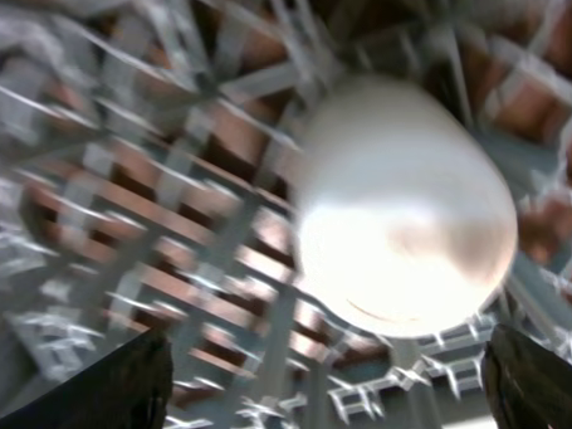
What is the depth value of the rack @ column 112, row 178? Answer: Estimated at 22.1 centimeters.
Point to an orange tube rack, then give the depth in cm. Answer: There isn't an orange tube rack in this view.
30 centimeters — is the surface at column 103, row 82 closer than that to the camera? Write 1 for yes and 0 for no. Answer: 1
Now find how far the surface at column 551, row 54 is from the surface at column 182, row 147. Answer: Approximately 17.5 centimeters.
